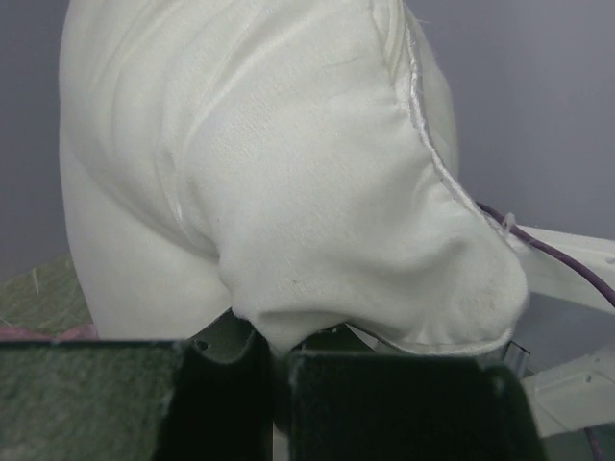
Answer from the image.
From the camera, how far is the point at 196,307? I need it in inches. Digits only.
5.0
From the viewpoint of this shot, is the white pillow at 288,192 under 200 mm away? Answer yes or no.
Yes
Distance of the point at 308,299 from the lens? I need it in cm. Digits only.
8.3
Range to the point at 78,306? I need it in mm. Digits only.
647
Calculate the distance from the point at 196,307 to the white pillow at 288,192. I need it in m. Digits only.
0.064
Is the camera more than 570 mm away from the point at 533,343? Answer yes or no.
Yes
